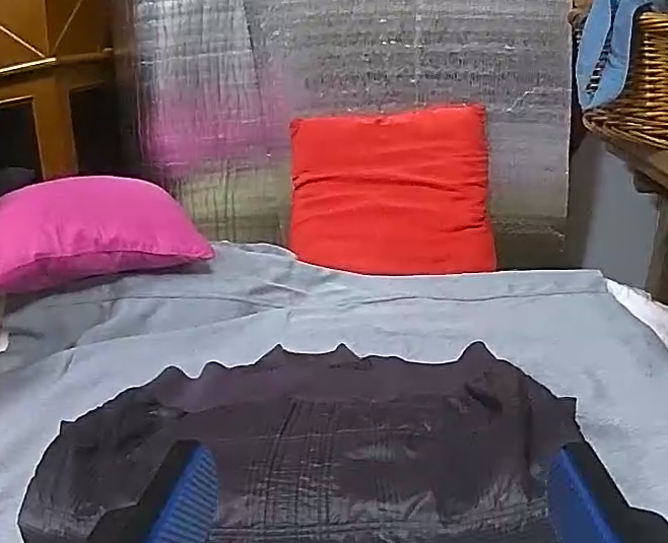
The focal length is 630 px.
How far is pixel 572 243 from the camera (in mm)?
1363

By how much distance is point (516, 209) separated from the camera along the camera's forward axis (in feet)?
4.36

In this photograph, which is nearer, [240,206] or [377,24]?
[377,24]

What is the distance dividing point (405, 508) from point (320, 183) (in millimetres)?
875

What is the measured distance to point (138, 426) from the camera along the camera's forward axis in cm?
63.6

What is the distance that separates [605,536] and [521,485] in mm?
427

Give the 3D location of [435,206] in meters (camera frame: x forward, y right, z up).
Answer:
(1.183, 0.193, 0.125)

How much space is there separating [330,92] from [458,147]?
0.984 feet

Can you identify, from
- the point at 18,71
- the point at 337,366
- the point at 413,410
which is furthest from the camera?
the point at 18,71

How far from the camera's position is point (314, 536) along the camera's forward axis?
462 mm

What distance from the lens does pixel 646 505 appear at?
0.51 m

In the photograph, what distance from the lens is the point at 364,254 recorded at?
115.4cm

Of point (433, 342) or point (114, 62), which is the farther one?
point (114, 62)

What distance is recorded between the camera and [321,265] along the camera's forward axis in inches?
45.44

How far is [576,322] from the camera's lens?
2.889 ft

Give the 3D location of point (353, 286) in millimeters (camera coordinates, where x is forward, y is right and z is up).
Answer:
(1050, 33, -26)

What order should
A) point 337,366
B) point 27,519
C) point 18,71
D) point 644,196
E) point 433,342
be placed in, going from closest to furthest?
point 27,519, point 337,366, point 433,342, point 18,71, point 644,196

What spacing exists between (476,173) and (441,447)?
0.80 metres

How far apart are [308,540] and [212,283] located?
0.59 m

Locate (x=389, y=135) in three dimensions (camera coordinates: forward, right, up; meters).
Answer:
(1.257, 0.112, 0.279)

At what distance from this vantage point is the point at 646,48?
0.82 metres

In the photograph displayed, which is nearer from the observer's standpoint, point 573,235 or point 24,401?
point 24,401

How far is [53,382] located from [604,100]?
0.91 metres
